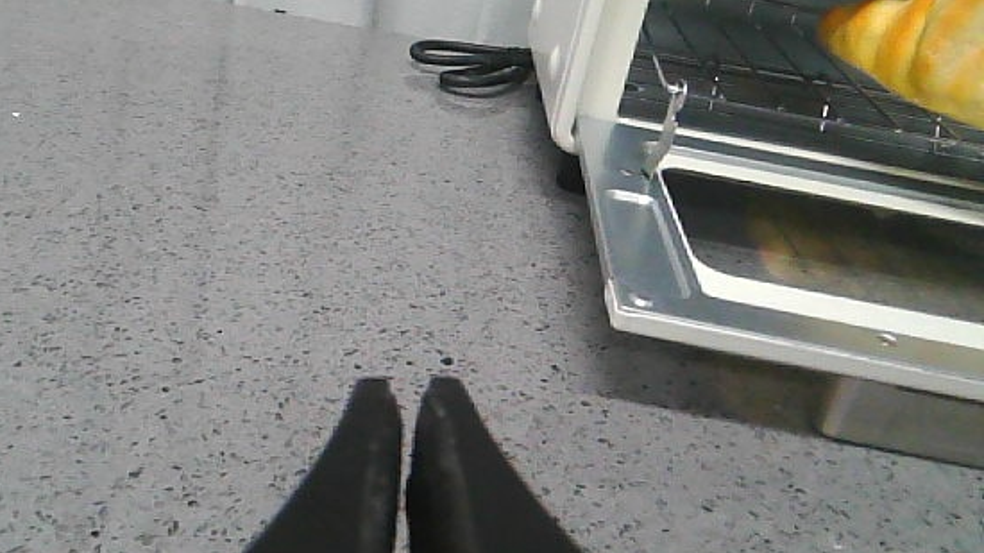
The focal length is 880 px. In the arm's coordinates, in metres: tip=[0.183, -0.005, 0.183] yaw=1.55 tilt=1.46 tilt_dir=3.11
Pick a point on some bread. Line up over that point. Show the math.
Bread: pixel (918, 43)
Where the gripper would land: below the image
Error right in the image: about 0.214 m
Error up in the image: about 0.264 m
Image right, in the arm's axes = (cos(yaw), sin(yaw)) = (cos(1.55), sin(1.55)) = (0.021, 1.000)
Image up, in the arm's axes = (-sin(yaw), cos(yaw)) = (-1.000, 0.021)
Move = error right * image right + error up * image up = 0.214 * (0.021, 1.000) + 0.264 * (-1.000, 0.021) = (-0.260, 0.220) m
Target = tip + move = (0.183, -0.005) + (-0.260, 0.220) = (-0.077, 0.215) m
Distance to move = sqrt((-0.260)^2 + 0.220^2) = 0.341 m
Lined up already (within 0.02 m)? 0.341 >= 0.02, so no
